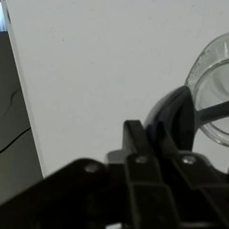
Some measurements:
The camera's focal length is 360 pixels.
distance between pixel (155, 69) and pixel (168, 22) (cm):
5.5
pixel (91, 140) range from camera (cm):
48.6
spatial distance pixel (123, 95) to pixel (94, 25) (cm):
9.5
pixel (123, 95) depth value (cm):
44.9
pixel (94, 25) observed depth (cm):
44.1
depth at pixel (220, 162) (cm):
42.2
